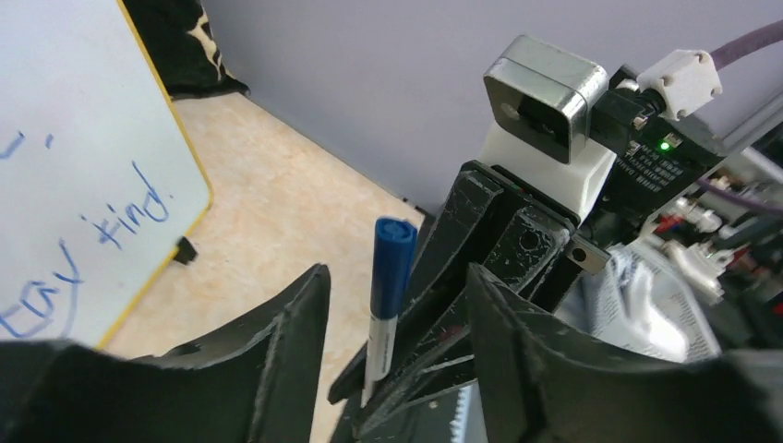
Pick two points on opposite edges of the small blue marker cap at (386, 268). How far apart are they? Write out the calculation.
Physical span ~ 1.2 cm
Endpoints: (373, 267), (410, 270)
Span in pixels = sqrt((410 - 373)**2 + (270 - 267)**2) = 37 px
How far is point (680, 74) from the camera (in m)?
0.14
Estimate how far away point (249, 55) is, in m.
0.80
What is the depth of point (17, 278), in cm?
29.2
